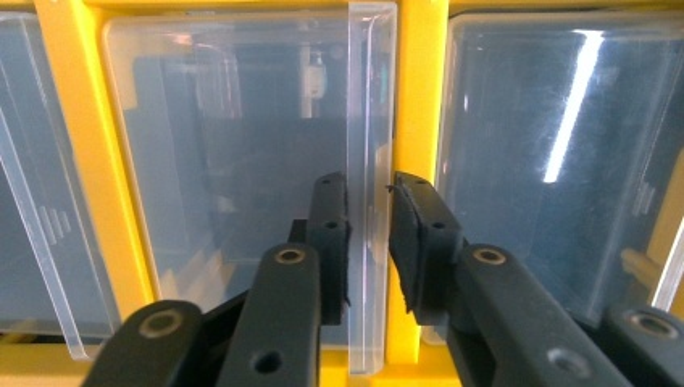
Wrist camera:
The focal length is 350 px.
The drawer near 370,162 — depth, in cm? 9.3 centimeters
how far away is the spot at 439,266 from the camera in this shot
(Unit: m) 0.076 meters
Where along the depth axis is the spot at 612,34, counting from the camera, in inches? 4.4 inches
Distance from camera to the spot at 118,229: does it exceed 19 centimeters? nope
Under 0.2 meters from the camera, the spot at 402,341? yep
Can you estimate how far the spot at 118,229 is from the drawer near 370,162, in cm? 7.3 centimeters
